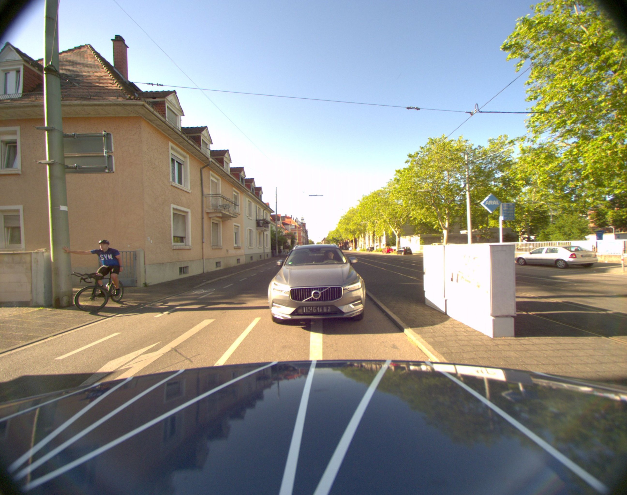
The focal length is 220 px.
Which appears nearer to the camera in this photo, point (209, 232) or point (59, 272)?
point (59, 272)

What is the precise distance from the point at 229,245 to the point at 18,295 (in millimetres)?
12668

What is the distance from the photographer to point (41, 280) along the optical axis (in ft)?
19.0

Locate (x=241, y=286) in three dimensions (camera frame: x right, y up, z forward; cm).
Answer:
(-339, -169, 1018)

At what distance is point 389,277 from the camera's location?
10.8m

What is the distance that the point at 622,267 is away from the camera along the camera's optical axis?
11.3m

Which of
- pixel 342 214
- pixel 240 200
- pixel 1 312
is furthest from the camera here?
pixel 342 214

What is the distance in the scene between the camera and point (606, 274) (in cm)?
1168

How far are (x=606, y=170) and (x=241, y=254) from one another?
26.3 metres

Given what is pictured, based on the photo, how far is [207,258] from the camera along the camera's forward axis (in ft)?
48.1

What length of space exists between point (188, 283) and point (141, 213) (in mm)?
3681

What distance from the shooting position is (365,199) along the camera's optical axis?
56.8 meters

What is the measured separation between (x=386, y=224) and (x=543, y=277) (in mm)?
41834

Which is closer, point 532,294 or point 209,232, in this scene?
point 532,294

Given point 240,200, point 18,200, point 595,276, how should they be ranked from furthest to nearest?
1. point 240,200
2. point 595,276
3. point 18,200

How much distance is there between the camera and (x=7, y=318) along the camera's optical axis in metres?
5.34

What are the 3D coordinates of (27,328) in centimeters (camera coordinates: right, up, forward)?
(-636, -174, 487)

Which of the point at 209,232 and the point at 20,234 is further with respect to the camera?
the point at 209,232

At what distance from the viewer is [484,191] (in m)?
25.0

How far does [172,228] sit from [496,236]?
53778 millimetres

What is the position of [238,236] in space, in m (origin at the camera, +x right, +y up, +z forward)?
(-7.26, 1.29, 20.91)

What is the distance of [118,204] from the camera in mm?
9207

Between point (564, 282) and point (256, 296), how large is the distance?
11.7 metres
